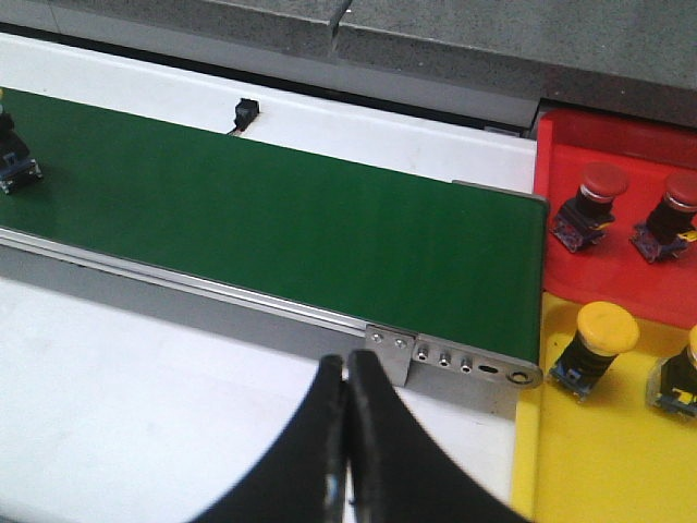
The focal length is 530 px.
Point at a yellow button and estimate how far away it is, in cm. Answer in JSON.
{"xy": [608, 329], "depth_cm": 34.2}
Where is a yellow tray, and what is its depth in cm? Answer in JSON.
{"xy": [608, 458], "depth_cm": 36.3}
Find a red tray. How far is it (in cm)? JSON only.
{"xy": [611, 271], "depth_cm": 46.6}
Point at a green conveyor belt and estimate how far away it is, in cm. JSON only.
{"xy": [378, 245], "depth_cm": 39.2}
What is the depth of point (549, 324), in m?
0.419
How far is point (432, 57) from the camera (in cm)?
54.1
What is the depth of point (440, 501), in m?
0.064
